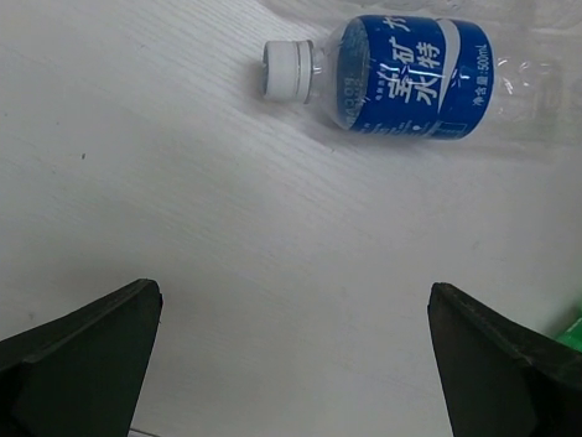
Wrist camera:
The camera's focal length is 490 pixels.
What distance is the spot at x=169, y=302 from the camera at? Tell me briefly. 0.292 metres, roughly.
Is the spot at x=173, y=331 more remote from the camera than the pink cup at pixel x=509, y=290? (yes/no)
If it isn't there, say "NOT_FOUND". NOT_FOUND
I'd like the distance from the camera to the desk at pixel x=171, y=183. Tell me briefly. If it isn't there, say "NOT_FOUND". I'd say 0.282 metres.
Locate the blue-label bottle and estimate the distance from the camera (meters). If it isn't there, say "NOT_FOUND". x=417, y=95, 0.241 metres
